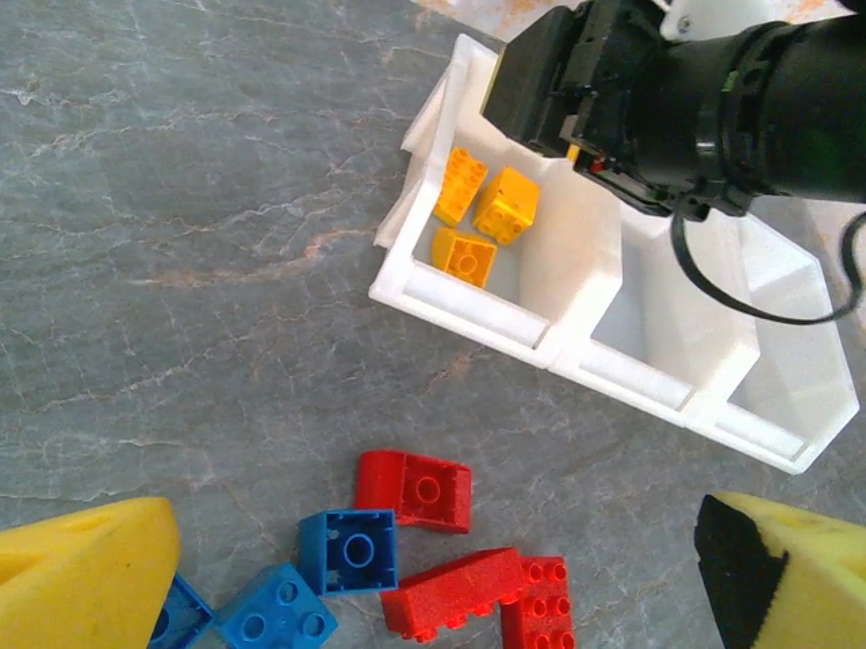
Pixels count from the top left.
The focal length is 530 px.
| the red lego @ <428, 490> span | 0.059 m |
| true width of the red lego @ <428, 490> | 0.034 m |
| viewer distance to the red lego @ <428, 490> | 0.269 m |
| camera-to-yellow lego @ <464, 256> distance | 0.339 m |
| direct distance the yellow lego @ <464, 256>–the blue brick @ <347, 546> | 0.190 m |
